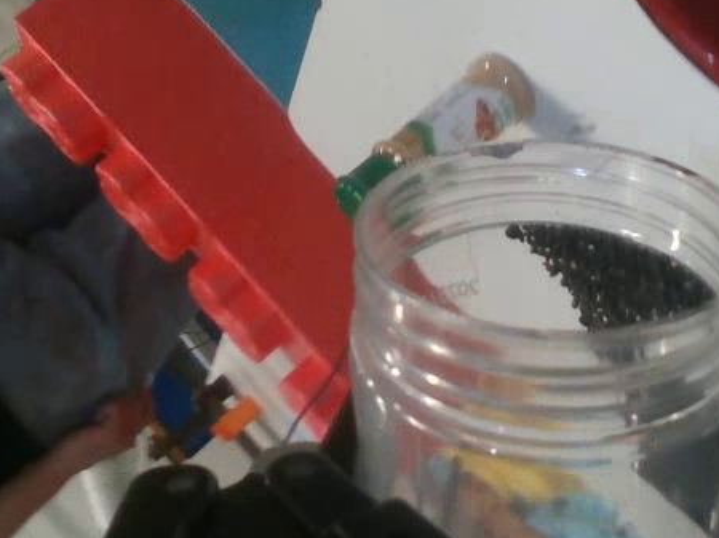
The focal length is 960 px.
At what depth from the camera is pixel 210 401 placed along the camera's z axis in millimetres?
2287

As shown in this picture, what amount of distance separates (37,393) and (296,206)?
0.360 metres

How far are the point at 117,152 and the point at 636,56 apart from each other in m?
0.708

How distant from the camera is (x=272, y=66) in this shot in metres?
1.006

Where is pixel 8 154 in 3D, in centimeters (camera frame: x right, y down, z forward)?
(-40.4, -13.3, 111.1)

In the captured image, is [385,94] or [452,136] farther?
[385,94]

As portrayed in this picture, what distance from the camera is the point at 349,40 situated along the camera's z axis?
55.8cm

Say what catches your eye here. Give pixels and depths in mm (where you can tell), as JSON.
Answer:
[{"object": "green-capped bottle", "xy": [451, 126], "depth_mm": 436}, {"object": "jar", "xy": [553, 355]}]

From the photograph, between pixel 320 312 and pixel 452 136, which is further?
pixel 320 312

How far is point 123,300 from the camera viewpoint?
3.647 ft

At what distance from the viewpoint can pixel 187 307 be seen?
3.865 ft

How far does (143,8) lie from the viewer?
1.000 meters

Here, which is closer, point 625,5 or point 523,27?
point 625,5

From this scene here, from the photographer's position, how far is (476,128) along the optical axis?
0.440 meters

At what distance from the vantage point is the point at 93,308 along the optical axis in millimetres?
1095

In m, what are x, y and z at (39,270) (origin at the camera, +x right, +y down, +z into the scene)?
(-0.358, 0.002, 1.080)

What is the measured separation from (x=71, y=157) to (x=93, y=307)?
0.175 metres

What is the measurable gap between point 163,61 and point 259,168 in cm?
15.1
